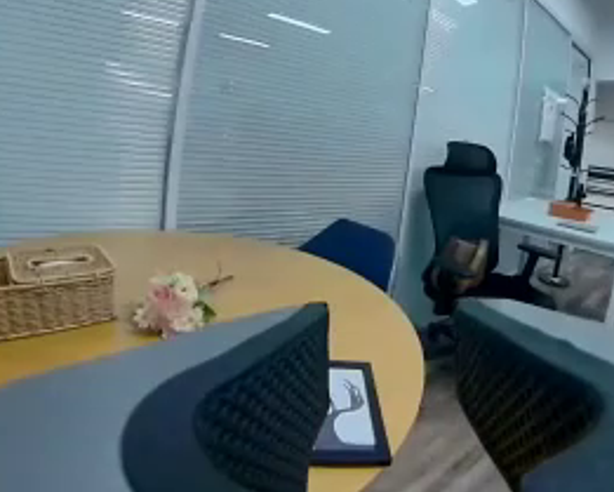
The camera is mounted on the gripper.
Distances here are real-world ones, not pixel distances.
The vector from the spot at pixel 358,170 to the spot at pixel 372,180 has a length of 0.10 m.
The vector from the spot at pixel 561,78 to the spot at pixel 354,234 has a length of 2.75 m.
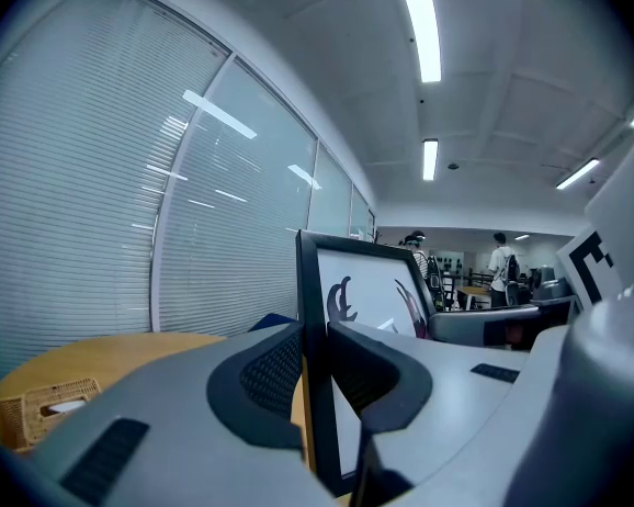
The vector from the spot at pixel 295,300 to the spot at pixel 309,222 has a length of 0.70 m.
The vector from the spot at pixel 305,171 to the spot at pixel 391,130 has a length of 2.26 m.
